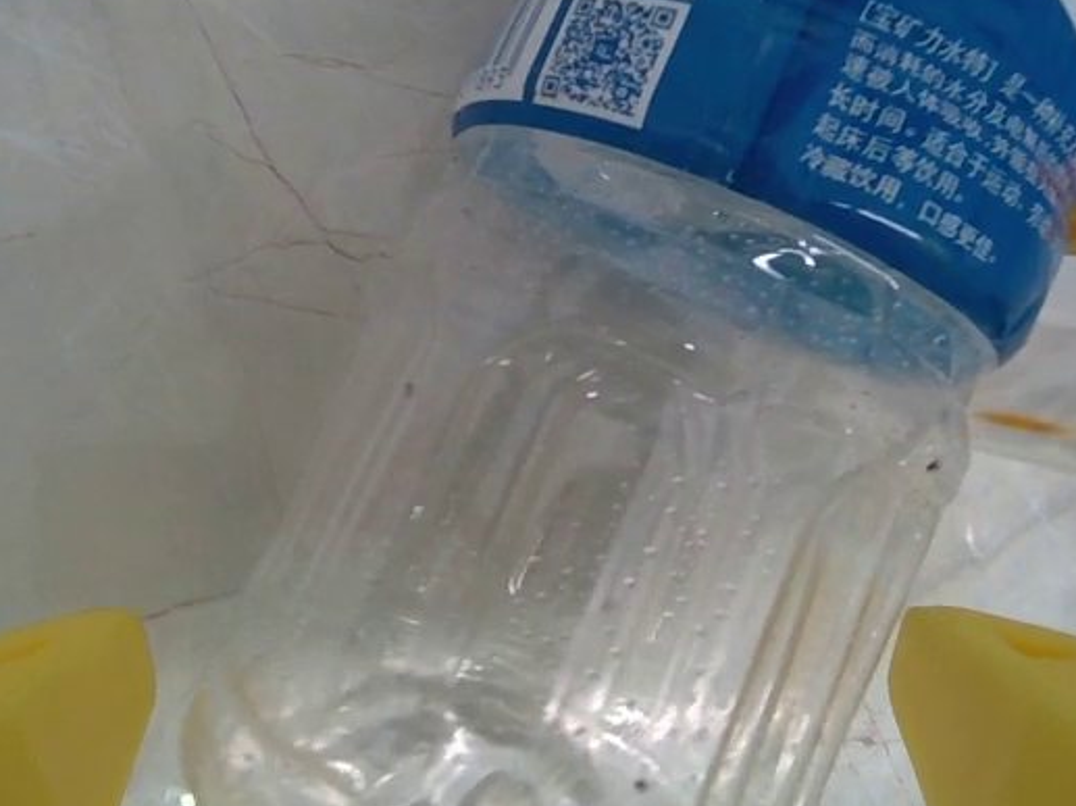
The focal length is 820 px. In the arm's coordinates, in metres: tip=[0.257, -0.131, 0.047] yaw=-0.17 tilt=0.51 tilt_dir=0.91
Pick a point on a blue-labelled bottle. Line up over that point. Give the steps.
Blue-labelled bottle: at (777, 71)
Going straight down, the gripper lands at: (472, 581)
Gap right in the picture ≈ 0.017 m
Gap up in the picture ≈ 0.059 m
Picture right, in the arm's axes = (cos(yaw), sin(yaw)) = (cos(-0.17), sin(-0.17)) = (0.986, -0.169)
Picture up, in the arm's axes = (-sin(yaw), cos(yaw)) = (0.169, 0.986)
Move = gap right × picture right + gap up × picture up = 0.017 × (0.986, -0.169) + 0.059 × (0.169, 0.986) = (0.027, 0.055) m
Goal = tip + move = (0.257, -0.131) + (0.027, 0.055) = (0.284, -0.076) m
Distance to move = √(0.027² + 0.055²) = 0.061 m
Lined up before the move (within 0.02 m)? 0.061 ≥ 0.02, so no
